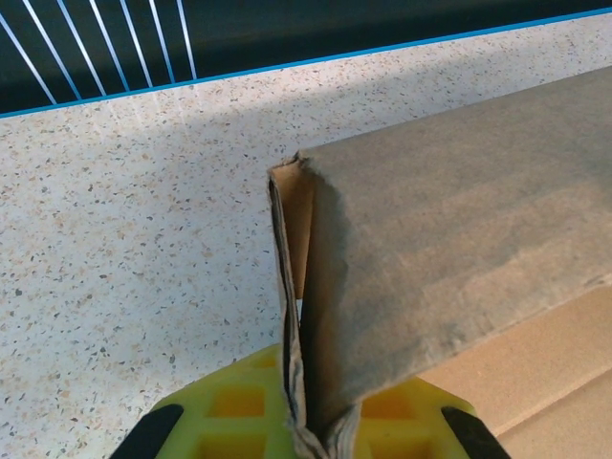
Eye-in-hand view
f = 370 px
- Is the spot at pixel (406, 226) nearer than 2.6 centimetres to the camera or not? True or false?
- False.
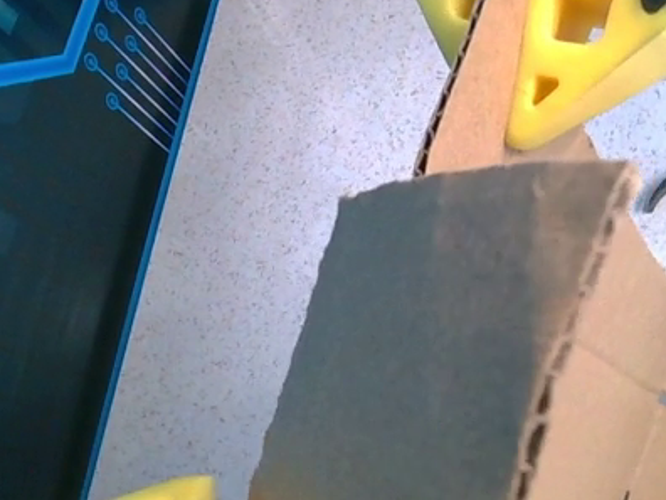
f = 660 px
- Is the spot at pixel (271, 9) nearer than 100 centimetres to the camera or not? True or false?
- True.
